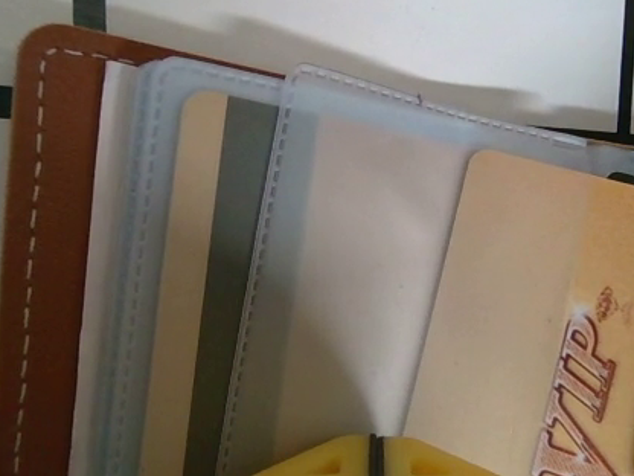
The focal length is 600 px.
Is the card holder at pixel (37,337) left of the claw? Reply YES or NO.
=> YES
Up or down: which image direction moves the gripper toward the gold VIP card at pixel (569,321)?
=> up
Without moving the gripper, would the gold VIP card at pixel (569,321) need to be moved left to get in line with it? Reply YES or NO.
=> YES
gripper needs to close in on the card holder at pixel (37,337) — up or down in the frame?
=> up
